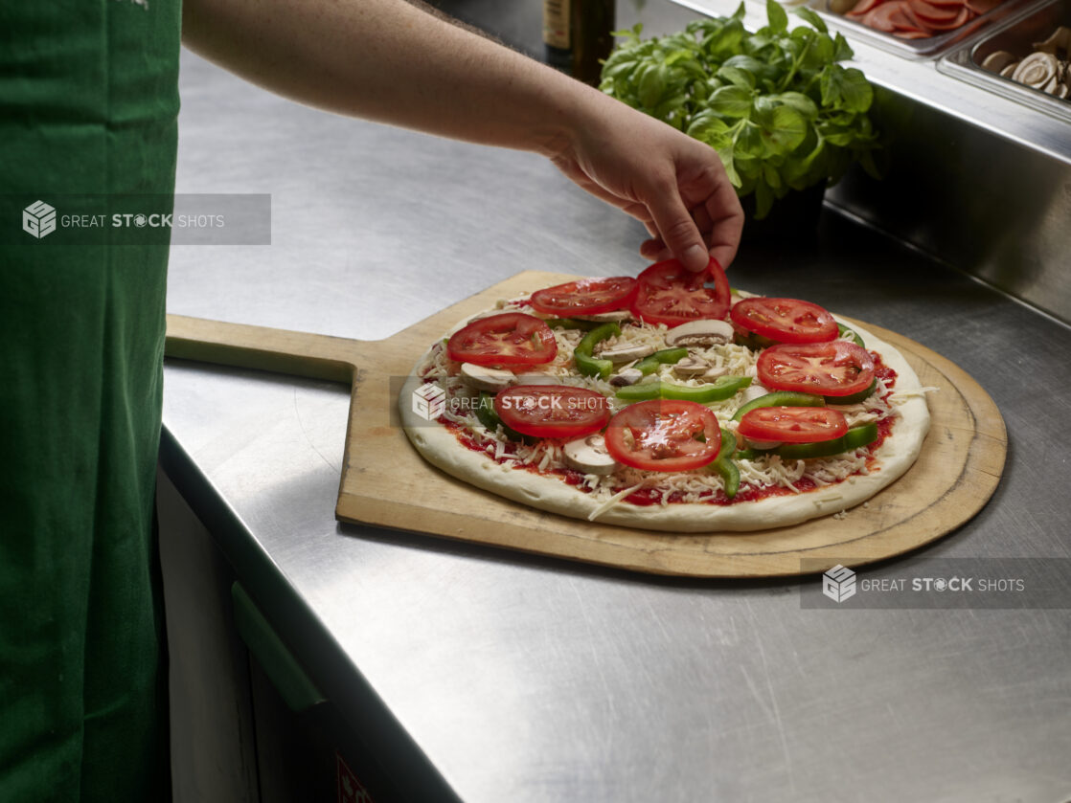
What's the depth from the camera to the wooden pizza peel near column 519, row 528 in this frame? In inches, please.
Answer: 33.1 inches
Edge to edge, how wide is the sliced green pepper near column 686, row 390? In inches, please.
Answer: 0.4 inches
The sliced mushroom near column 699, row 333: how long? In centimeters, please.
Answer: 4.3 centimeters
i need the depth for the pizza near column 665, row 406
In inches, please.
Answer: 36.0 inches
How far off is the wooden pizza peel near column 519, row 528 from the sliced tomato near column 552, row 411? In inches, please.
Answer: 3.8 inches
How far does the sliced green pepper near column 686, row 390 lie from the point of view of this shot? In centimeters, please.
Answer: 93.1 centimeters
